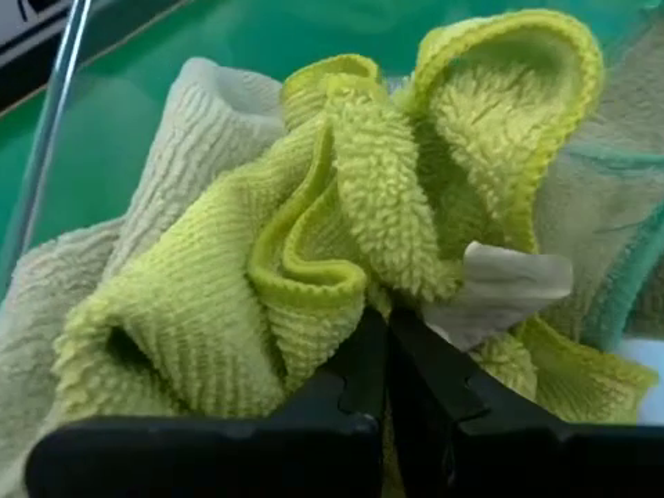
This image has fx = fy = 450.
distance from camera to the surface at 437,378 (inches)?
~2.7 inches.
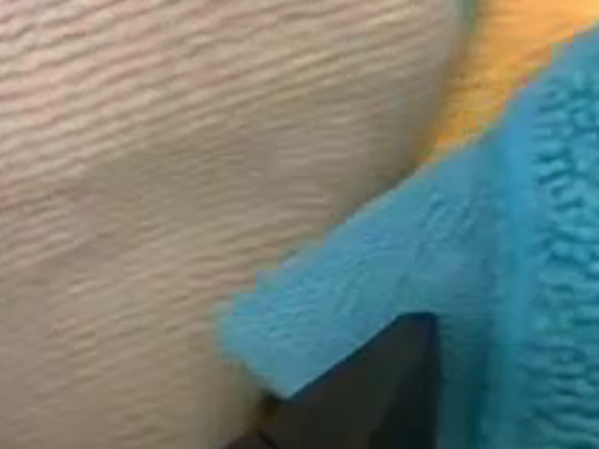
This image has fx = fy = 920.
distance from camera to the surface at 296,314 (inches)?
~4.5 inches.
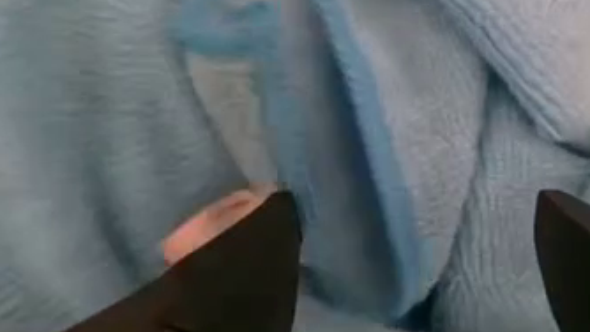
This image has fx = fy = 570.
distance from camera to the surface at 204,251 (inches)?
~3.2 inches.
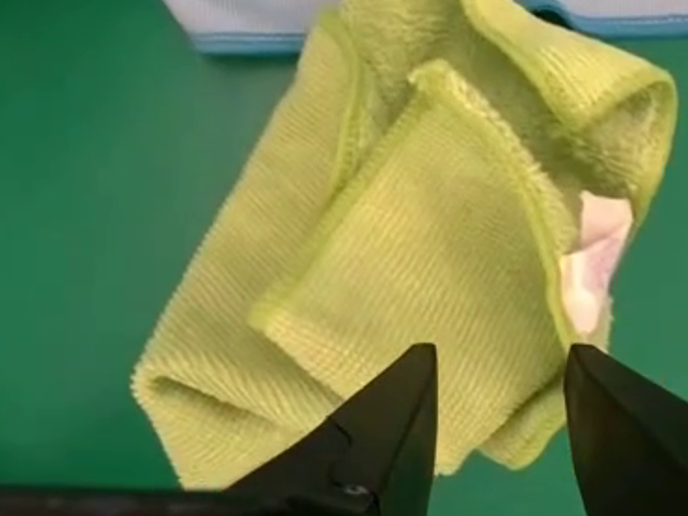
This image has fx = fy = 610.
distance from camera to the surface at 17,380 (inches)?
~8.9 inches.
